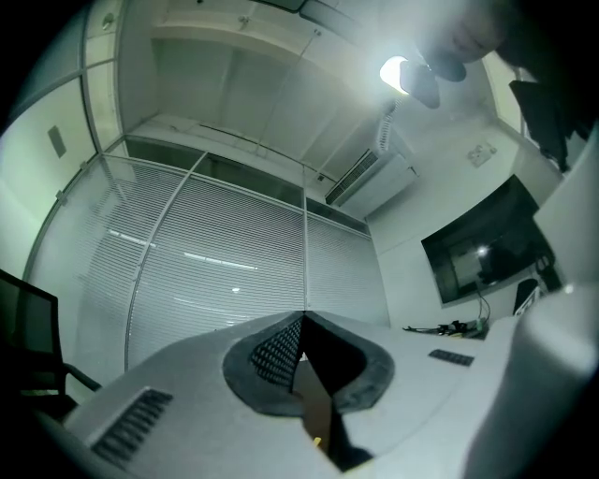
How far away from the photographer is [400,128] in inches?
56.66

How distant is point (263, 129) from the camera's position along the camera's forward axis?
167.8 cm

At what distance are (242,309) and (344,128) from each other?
2414mm

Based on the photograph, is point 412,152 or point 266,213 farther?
point 412,152

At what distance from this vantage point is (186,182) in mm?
1027

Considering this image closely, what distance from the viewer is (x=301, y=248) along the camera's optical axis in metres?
1.389

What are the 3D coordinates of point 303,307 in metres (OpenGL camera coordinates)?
(0.009, -0.563, -1.119)

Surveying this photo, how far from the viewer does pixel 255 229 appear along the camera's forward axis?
121.0cm

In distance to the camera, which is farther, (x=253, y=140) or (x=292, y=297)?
(x=253, y=140)

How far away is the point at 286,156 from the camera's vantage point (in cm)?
202.2

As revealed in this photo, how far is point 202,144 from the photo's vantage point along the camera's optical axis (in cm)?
130.4

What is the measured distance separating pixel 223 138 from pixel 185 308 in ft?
6.601

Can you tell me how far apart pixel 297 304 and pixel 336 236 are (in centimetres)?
98.6

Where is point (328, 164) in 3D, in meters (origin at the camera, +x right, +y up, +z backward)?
(0.443, 1.283, -2.184)

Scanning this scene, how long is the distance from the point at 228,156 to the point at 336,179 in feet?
5.876

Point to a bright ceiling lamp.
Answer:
(398, 72)

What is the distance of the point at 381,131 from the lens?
3.521 feet
